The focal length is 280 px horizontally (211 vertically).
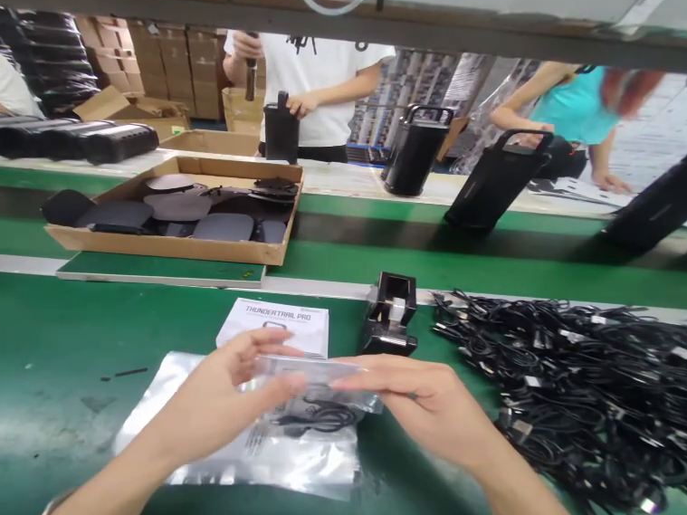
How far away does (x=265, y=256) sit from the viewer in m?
0.419

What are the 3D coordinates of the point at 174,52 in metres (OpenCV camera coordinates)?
(-2.020, -3.260, 3.034)

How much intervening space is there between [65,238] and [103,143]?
1.809 ft

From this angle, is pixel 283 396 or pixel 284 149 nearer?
pixel 283 396

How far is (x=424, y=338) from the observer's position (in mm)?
402

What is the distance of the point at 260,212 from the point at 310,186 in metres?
0.361

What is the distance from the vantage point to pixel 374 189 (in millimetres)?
837

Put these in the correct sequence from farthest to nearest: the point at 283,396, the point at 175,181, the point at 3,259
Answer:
1. the point at 175,181
2. the point at 3,259
3. the point at 283,396

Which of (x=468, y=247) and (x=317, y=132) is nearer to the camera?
(x=468, y=247)

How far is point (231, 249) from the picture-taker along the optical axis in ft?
1.301

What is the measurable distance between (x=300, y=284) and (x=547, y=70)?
107.4 cm

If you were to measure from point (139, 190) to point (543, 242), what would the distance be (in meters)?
0.961

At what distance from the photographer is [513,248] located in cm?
80.5

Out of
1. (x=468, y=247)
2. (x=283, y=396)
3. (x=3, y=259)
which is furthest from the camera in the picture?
(x=468, y=247)

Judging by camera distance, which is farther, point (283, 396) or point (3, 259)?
point (3, 259)

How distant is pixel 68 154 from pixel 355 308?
3.199 feet

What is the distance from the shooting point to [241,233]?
0.428 meters

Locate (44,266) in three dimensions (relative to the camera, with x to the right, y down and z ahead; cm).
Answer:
(-46.6, 1.8, 39.7)

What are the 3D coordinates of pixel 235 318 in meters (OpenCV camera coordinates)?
(-0.137, 0.101, 0.351)

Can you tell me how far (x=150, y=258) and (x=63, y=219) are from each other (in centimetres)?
15.8

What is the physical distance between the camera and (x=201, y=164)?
69.7cm

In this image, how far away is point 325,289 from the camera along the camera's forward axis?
0.449 meters

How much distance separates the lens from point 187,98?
3679 mm
